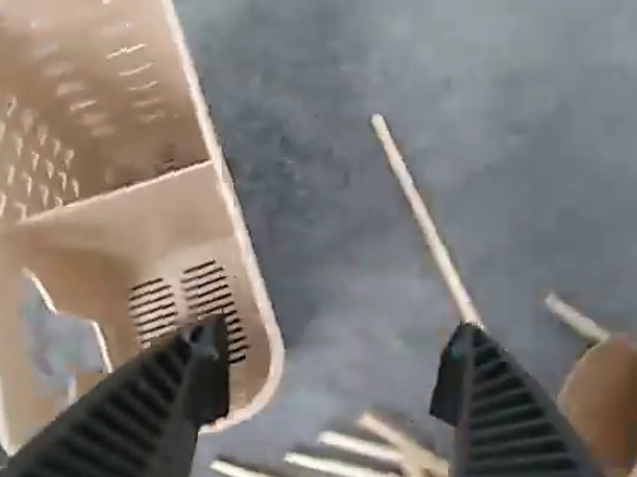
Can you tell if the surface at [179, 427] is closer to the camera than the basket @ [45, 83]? Yep
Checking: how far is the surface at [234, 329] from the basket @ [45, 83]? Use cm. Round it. In the real scene, the surface at [234, 329] and the basket @ [45, 83] are separated by 15 cm, point to point.
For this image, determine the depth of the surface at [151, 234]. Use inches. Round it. The camera sees the surface at [151, 234] at a depth of 11 in.
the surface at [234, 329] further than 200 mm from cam Yep
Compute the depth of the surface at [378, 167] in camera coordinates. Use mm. From the lens, the surface at [378, 167] is about 345 mm away.
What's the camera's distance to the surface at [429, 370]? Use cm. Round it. The surface at [429, 370] lies at roughly 33 cm from the camera.
